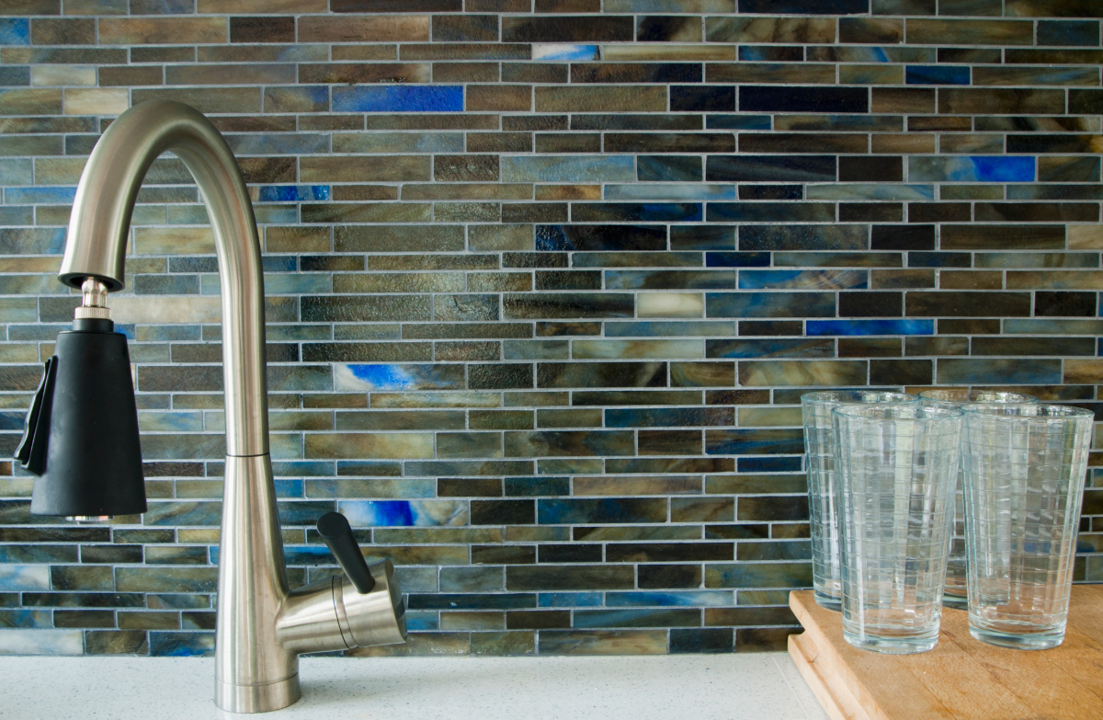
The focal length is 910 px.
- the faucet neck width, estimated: 125 millimetres
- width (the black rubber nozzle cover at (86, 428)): 58 millimetres
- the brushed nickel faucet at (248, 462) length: 408 millimetres
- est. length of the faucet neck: 233 millimetres
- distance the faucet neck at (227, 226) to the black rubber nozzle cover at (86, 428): 183 millimetres
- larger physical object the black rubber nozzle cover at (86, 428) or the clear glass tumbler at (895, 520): the clear glass tumbler
